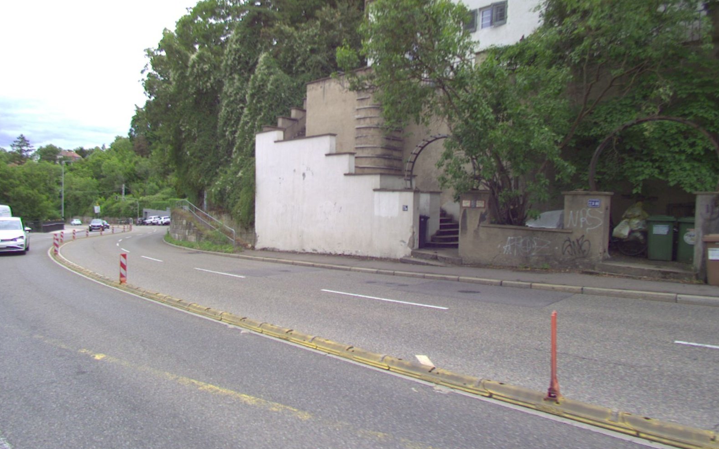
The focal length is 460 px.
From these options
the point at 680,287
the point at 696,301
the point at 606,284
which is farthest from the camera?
the point at 606,284

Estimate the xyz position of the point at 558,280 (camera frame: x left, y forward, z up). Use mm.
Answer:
(-4119, 9911, -1120)

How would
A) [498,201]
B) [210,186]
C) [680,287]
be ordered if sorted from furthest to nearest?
[210,186] > [498,201] > [680,287]

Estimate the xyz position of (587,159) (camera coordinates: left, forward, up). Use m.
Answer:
(-5.82, 12.20, 1.66)

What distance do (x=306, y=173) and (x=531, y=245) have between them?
29.7ft

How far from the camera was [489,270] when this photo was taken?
37.7 feet

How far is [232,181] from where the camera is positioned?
24053 mm

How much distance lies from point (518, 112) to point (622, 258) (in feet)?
13.3

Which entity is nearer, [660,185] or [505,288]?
[505,288]

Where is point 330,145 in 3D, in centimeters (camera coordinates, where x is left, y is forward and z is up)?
(110, 1660, 282)

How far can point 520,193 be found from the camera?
38.0 feet

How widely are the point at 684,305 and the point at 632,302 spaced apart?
0.71 m

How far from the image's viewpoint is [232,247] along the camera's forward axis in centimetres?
1990

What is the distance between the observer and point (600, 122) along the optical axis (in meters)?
11.6

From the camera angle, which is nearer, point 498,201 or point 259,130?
point 498,201

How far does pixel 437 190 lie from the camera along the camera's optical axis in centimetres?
1504

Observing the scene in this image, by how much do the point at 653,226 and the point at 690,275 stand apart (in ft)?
7.47

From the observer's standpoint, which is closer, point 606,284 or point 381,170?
point 606,284

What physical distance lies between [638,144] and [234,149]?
63.5 ft

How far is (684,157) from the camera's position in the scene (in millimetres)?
10573

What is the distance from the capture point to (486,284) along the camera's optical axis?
10170mm

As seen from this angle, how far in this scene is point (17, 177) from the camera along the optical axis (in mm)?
53620

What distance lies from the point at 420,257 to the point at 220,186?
45.1ft
